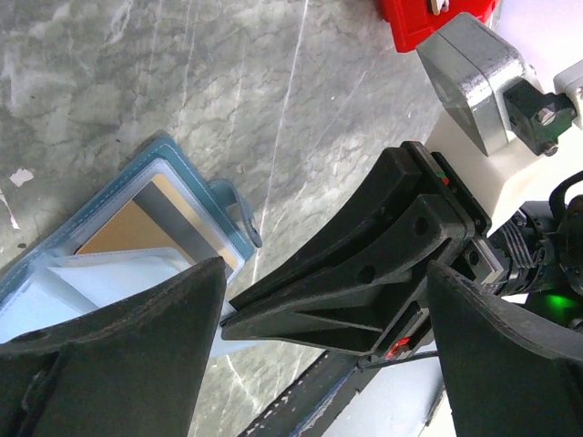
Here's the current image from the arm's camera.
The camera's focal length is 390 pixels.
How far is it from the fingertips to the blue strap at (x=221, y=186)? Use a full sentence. The Euclidean distance from the gripper fingertips to the blue strap at (x=221, y=186) is 11.6 cm.
